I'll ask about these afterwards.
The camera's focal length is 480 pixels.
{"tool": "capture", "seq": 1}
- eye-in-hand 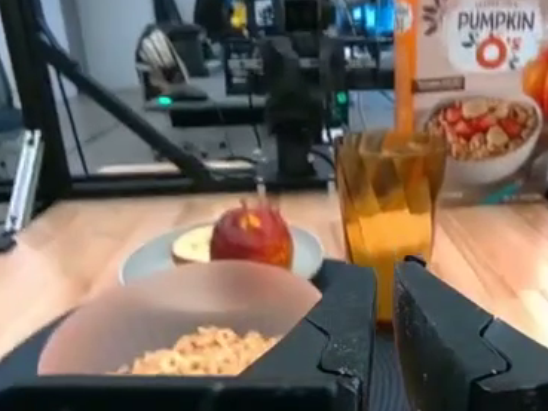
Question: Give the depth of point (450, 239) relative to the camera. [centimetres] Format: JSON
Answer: {"estimate_cm": 54.9}

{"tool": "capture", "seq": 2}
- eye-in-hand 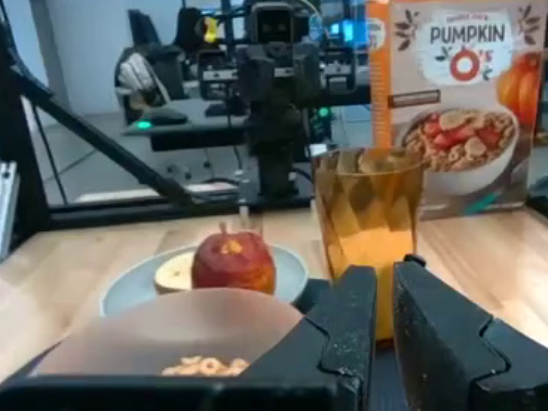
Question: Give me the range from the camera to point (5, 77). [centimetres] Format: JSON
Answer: {"estimate_cm": 69.3}

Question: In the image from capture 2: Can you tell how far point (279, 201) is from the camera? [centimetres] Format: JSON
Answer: {"estimate_cm": 73.6}

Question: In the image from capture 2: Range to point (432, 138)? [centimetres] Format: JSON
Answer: {"estimate_cm": 60.9}

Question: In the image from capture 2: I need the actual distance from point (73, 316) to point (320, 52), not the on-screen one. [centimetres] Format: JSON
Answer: {"estimate_cm": 39.4}

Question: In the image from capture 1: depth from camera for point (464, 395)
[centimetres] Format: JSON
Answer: {"estimate_cm": 6.2}

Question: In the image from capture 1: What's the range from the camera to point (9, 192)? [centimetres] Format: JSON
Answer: {"estimate_cm": 77.3}

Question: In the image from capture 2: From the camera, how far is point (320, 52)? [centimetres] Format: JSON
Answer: {"estimate_cm": 57.4}

